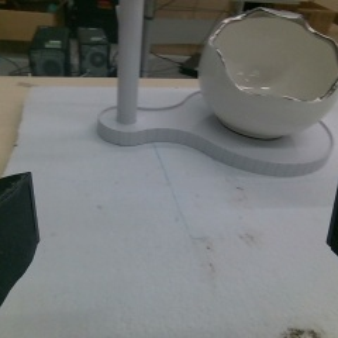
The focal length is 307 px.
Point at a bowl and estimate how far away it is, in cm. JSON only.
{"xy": [273, 77], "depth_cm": 34.7}
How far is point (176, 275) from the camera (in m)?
0.19
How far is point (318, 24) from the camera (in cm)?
224.3
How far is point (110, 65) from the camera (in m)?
1.65
